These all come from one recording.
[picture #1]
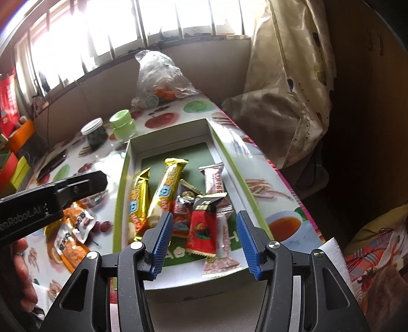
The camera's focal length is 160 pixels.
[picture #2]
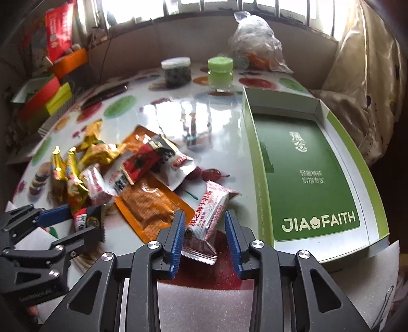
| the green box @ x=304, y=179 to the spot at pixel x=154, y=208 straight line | 15.9cm |
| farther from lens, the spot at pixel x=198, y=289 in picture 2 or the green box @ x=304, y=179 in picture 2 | the green box @ x=304, y=179 in picture 2 |
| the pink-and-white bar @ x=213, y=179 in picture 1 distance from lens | 18.6cm |
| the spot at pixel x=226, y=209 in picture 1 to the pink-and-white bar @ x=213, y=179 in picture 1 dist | 4.3cm |
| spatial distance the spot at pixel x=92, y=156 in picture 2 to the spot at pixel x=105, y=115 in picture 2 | 16.0cm |
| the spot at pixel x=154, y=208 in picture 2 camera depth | 13.7cm |
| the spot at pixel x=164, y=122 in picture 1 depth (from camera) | 36.8cm |
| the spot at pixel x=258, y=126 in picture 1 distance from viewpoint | 52.8cm |
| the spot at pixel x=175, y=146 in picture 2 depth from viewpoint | 18.0cm |
